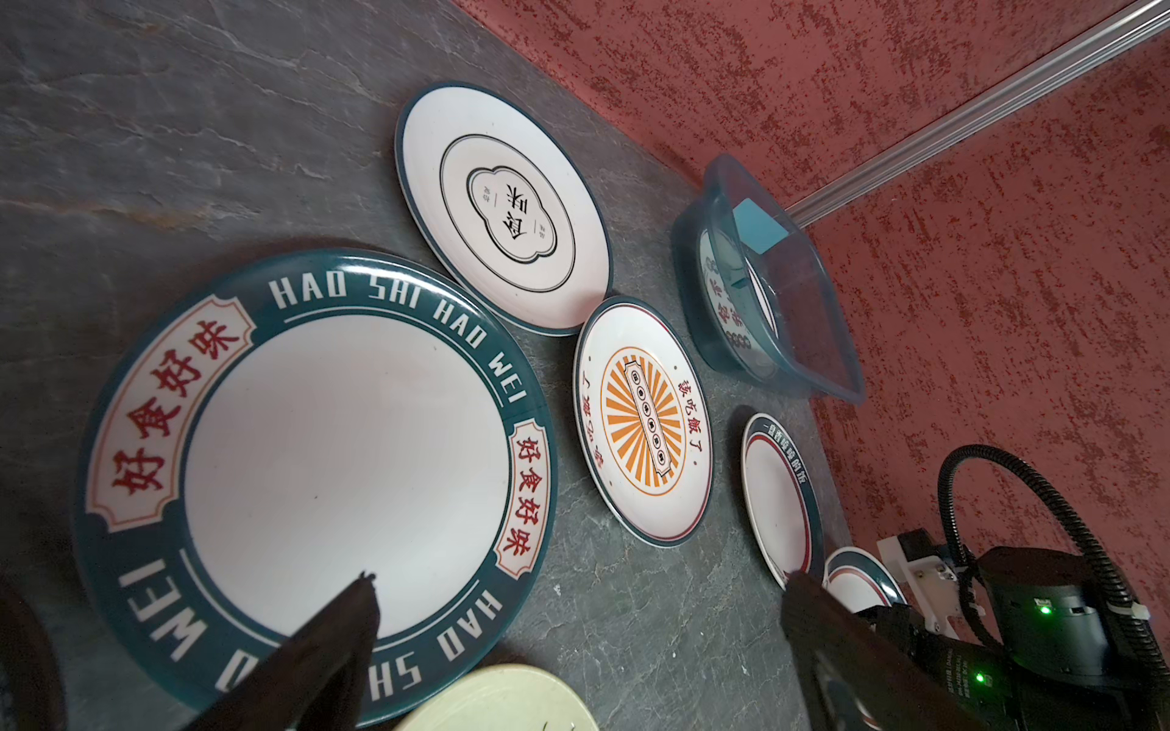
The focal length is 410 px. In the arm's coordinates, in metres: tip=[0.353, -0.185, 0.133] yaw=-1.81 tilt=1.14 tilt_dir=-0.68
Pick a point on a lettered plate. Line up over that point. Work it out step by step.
Lettered plate: pixel (317, 455)
Spot straight below the gripper: (382, 603)
Gap right in the image ≈ -0.038 m
Gap up in the image ≈ 0.050 m
Image right, in the arm's axes = (cos(yaw), sin(yaw)) = (cos(-1.81), sin(-1.81)) = (-0.237, -0.972)
Image up, in the arm's axes = (-sin(yaw), cos(yaw)) = (0.972, -0.237)
Move = gap right × image right + gap up × image up = -0.038 × (-0.237, -0.972) + 0.050 × (0.972, -0.237) = (0.058, 0.025) m
New position = tip + move = (0.353, -0.185) + (0.058, 0.025) = (0.411, -0.160) m
Distance to move = √(0.058² + 0.025²) = 0.063 m
Already lined up (within 0.02 m)? 0.063 ≥ 0.02, so no
